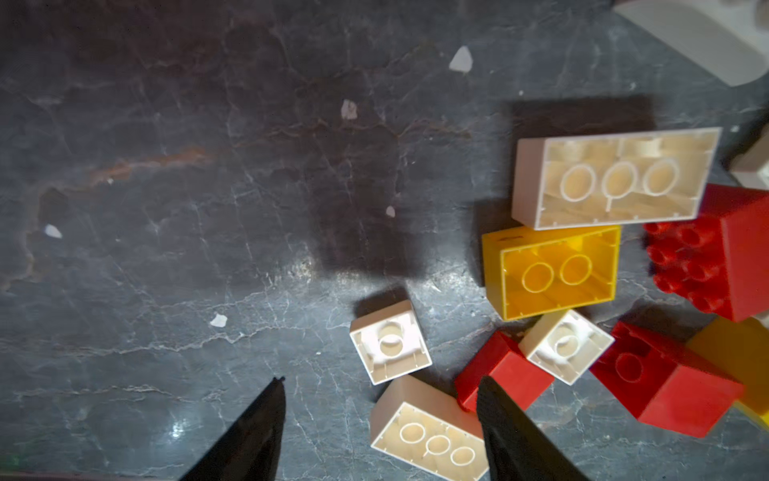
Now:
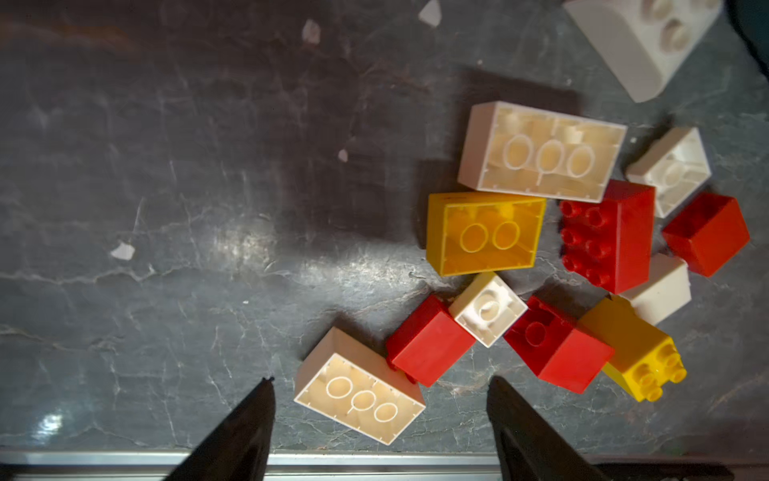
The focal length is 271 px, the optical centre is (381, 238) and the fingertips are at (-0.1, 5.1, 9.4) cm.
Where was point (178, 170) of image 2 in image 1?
[253, 249]
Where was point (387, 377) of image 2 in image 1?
[460, 421]
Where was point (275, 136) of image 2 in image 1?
[328, 206]
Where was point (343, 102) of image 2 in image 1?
[384, 163]
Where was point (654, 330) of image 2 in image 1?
out of view
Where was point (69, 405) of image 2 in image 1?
[193, 444]
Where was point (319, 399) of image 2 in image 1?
[394, 444]
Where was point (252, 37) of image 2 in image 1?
[299, 127]
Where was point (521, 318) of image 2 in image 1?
[607, 350]
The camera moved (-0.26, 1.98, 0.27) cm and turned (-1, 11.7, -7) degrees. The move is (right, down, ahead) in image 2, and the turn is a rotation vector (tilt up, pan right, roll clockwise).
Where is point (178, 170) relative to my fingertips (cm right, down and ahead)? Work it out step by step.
Match in image 1: (253, 249)
Lens distortion: small, but non-square pixels can throw off triangulation
Estimated depth ≈ 11.0 cm
Right of the camera ≈ -8.3 cm
Down from the camera ≈ -2.6 cm
Offset = (right, down, depth) - fingertips = (-8.3, -2.6, 11.0) - (-0.1, 5.1, 9.4) = (-8.2, -7.7, 1.6) cm
Would closing now pinch that exact spot? no
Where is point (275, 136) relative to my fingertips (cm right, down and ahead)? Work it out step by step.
Match in image 1: (328, 206)
Lens distortion: small
Without the rotation = (328, 206) rotated by (1, -11.7, 7) degrees = (272, 189)
Disparity in y = 189 - 136 = 53 px
Pixels from centre = 189 - 238 = -49 px
Depth = (focal length * move down - pixels from centre * move ahead) / disparity = (271 * 1.98 - (-49) * 0.27) / 53 = (536.58 - (-13.23)) / 53 = 549.81 / 53 = 10.4 cm
Right of the camera ≈ -4.1 cm
Down from the camera ≈ -3.7 cm
Offset = (right, down, depth) - fingertips = (-4.1, -3.7, 10.4) - (-0.1, 5.1, 9.4) = (-4.0, -8.8, 1.0) cm
Would closing now pinch that exact spot? no
